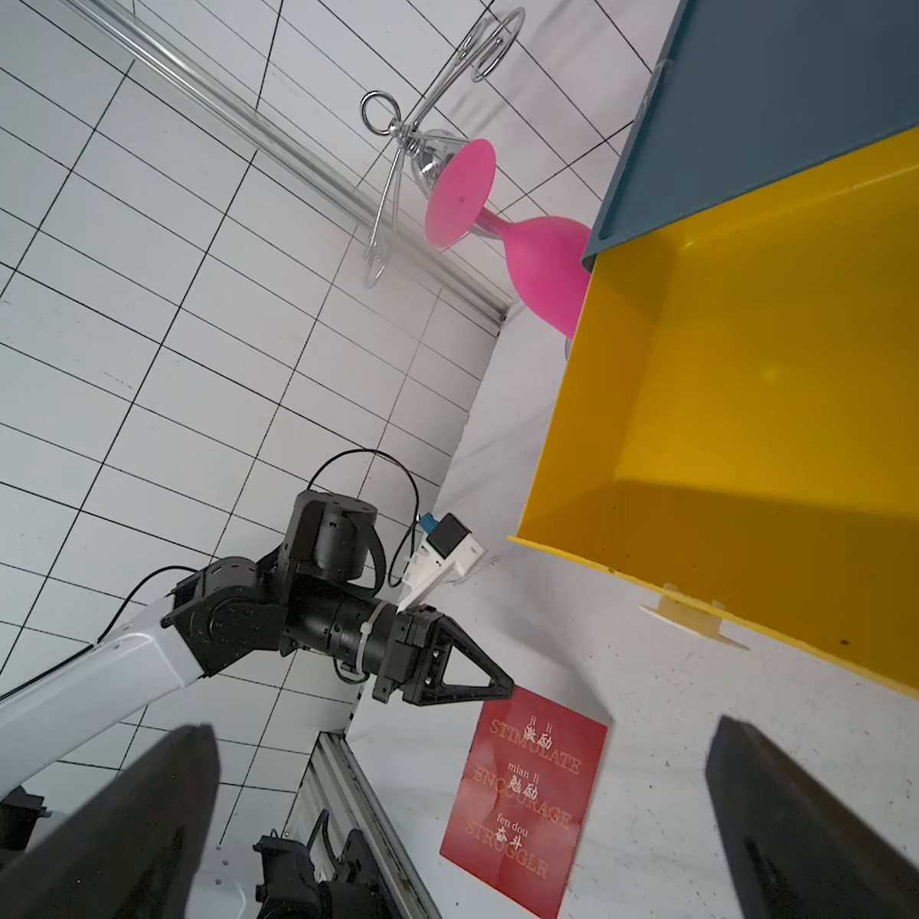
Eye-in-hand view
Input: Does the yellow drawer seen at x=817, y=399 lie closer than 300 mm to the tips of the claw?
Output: Yep.
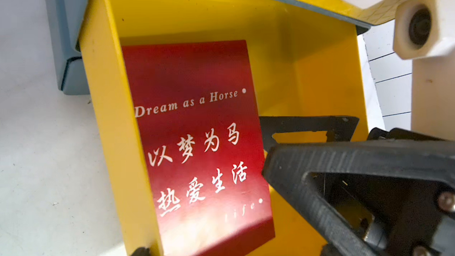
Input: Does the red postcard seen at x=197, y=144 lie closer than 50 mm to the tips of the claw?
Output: Nope.
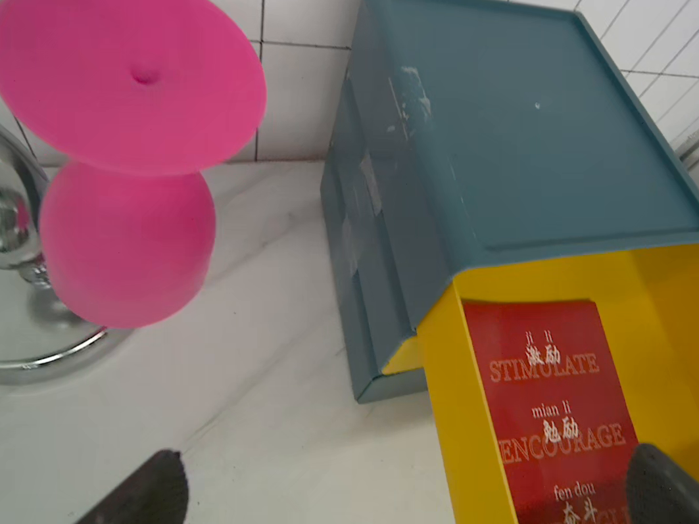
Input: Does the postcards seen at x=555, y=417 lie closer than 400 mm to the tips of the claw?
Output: Yep.
